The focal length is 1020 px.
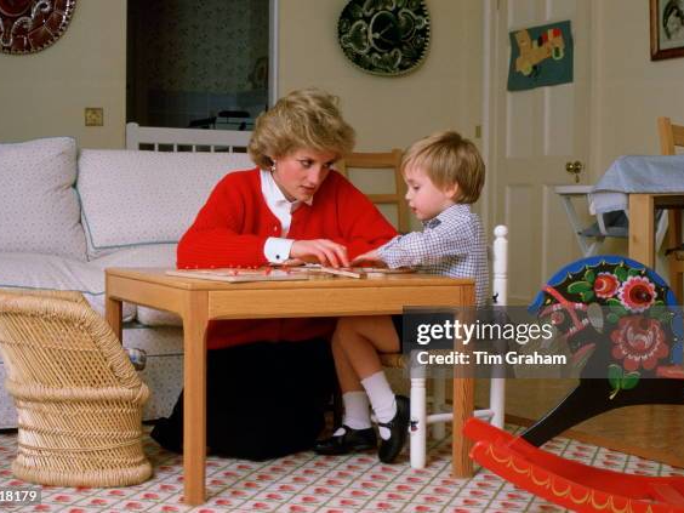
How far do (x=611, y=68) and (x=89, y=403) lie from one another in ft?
12.9

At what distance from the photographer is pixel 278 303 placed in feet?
6.67

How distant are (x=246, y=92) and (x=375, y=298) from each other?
623cm

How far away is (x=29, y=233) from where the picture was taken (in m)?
3.26

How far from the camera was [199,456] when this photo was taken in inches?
79.0

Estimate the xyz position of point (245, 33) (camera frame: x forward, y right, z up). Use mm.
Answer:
(8167, -776, 1796)

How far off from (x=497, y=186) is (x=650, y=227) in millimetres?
3061

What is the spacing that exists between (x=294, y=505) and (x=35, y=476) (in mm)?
574

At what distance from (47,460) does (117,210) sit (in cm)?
135

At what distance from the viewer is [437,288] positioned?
85.9 inches

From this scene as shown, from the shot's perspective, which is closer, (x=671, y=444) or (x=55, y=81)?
(x=671, y=444)

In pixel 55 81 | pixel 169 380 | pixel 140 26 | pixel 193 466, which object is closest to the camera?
pixel 193 466

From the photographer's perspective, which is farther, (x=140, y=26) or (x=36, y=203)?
(x=140, y=26)

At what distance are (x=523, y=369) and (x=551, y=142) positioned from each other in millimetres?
2427

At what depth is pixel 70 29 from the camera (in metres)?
5.47

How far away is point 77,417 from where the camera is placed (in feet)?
7.07

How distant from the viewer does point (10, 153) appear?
336 cm

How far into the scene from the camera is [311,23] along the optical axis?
6.07 m

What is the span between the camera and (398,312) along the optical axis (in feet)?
7.06

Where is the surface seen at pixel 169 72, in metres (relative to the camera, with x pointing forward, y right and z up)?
(8.17, -1.39, 1.49)

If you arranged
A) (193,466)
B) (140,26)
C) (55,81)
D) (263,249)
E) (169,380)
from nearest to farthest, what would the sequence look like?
(193,466)
(263,249)
(169,380)
(55,81)
(140,26)

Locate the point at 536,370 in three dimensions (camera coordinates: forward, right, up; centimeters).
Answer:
(359, 69, -40)

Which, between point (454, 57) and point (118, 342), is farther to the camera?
point (454, 57)
